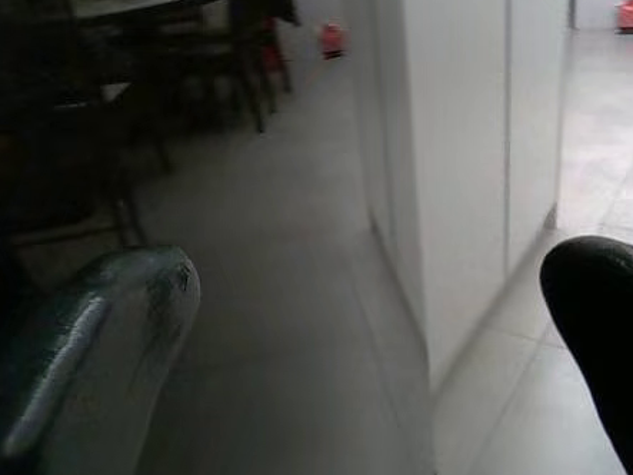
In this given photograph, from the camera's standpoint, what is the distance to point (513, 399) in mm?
1092

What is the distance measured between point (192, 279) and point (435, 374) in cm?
101.0

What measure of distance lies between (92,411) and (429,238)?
0.883m

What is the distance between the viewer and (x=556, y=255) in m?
0.099

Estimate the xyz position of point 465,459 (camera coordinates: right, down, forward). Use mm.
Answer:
(254, 379, 988)

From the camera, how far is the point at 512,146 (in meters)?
1.064

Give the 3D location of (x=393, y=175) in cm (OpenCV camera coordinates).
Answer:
(12.7, -10.2, 94.8)

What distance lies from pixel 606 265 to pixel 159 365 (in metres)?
0.069

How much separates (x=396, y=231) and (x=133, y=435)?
3.088 ft

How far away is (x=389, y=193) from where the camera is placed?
992 mm

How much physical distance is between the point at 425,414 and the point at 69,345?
1.031m

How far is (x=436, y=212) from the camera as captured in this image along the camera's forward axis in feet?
3.030

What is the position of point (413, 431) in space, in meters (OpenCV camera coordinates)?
(0.169, 0.335, 1.009)

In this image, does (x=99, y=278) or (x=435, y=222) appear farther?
(x=435, y=222)

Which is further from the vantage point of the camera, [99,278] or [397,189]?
[397,189]

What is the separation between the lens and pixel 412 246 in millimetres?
958

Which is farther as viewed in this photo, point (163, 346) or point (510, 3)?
point (510, 3)

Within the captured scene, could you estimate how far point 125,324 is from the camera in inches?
3.02

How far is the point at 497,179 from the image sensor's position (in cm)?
105.9

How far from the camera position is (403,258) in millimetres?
1011

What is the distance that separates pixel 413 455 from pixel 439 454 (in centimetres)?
5.7
